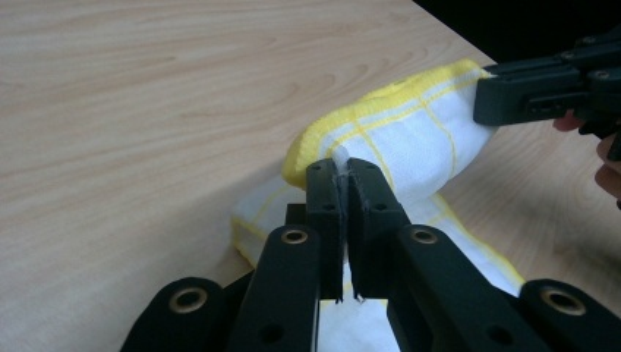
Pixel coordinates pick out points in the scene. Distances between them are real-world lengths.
Straight-line distance, the spot at (93, 291) to the spot at (406, 97)? Round it.
Answer: Just about 15 centimeters.
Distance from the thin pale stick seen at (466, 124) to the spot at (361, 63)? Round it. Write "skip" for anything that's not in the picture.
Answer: skip
Distance from camera to the spot at (51, 150): does it exceed 7 centimeters?
Answer: Yes.
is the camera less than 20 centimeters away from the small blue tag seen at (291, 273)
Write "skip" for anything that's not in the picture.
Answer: skip
